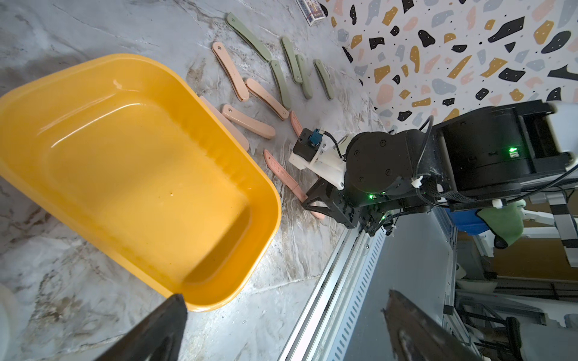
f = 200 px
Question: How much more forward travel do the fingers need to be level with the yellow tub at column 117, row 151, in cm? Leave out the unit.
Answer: 16

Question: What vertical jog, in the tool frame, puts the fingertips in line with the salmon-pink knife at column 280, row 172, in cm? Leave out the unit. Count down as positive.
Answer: 5

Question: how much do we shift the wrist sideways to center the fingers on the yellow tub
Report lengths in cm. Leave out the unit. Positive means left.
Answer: 19

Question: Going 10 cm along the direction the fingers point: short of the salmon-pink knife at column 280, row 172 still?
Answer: Yep.

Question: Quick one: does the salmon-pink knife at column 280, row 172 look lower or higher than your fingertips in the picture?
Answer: Higher.

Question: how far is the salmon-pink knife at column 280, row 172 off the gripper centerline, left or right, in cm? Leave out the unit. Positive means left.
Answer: 1

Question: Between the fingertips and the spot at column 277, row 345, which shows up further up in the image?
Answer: The fingertips.

